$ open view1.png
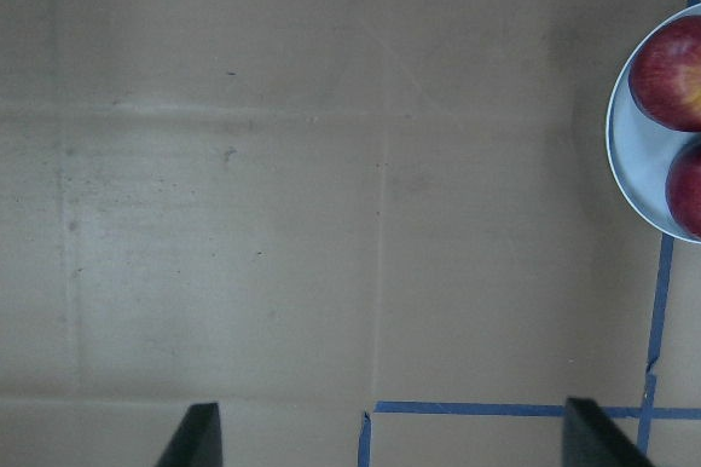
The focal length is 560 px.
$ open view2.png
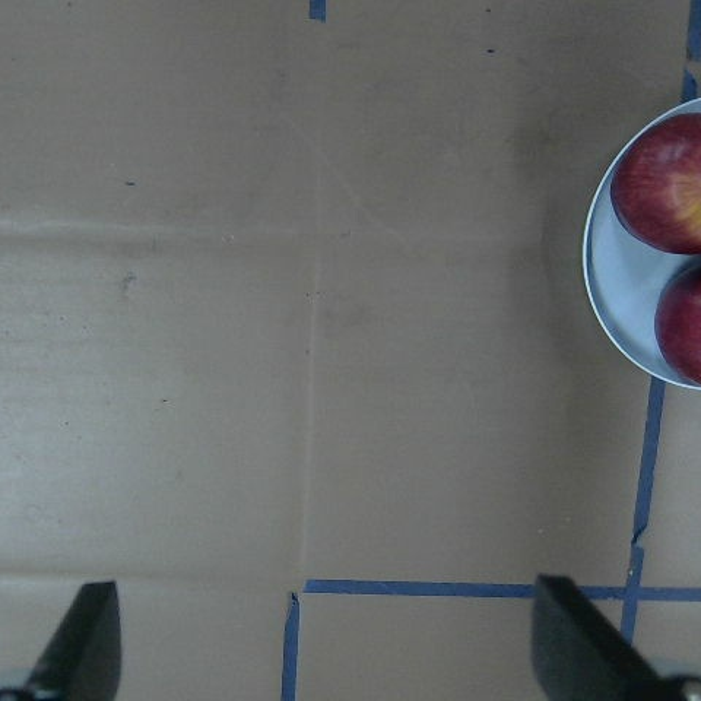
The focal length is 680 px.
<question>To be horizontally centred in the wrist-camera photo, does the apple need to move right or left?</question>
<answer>Left.</answer>
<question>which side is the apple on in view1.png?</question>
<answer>Right.</answer>
